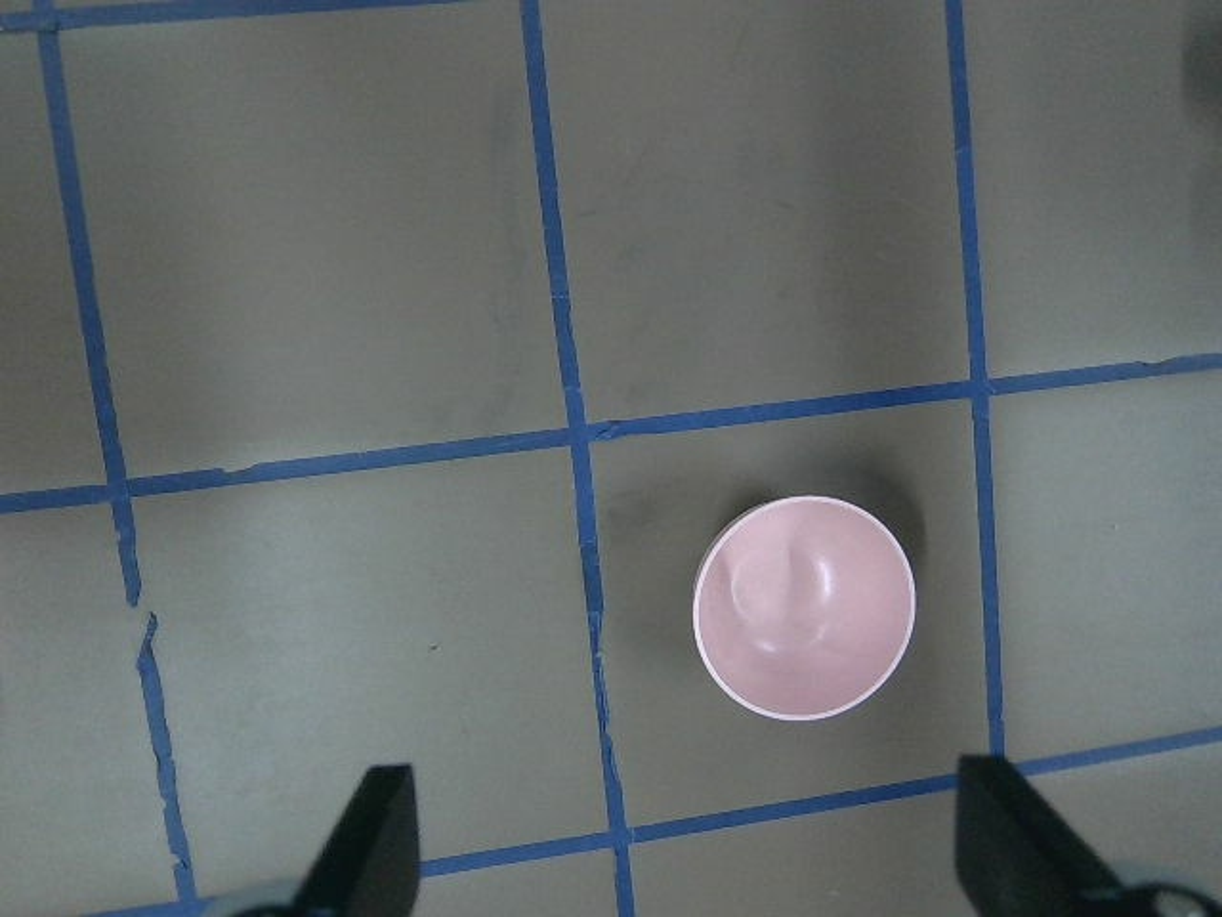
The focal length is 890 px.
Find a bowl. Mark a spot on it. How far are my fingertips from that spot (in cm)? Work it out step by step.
Where the fingertips would meet: pixel (680, 780), depth ≈ 16.0 cm
Bowl: pixel (802, 606), depth ≈ 51.2 cm
Forward = object depth - fingertip depth = 51.2 - 16.0 = 35.2 cm
Right of the fingertips ≈ 9.7 cm
Down from the fingertips ≈ 2.6 cm
Total distance = √(forward² + right² + down²) = √(35.2² + 9.7² + 2.6²) = 36.6 cm
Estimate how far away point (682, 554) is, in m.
0.51
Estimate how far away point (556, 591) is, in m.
0.50
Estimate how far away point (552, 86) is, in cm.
47.0
